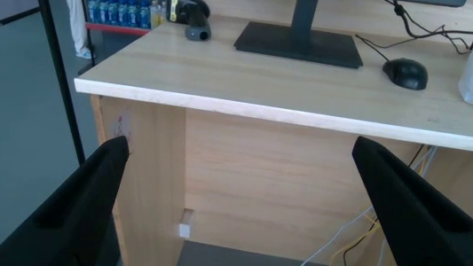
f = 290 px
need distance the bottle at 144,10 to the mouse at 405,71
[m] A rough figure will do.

Estimated: 1.60 m.

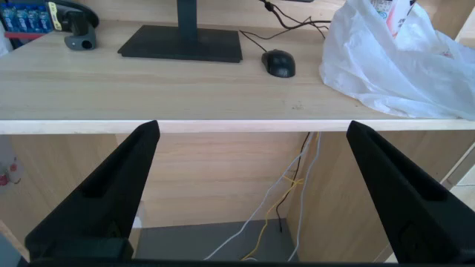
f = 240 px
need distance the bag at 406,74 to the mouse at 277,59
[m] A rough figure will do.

Estimated: 0.20 m.

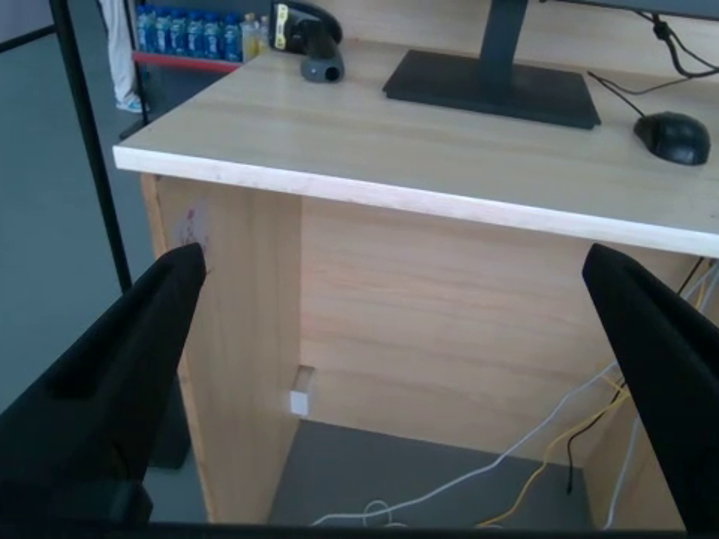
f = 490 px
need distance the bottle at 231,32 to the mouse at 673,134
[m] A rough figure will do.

Estimated: 1.59 m.

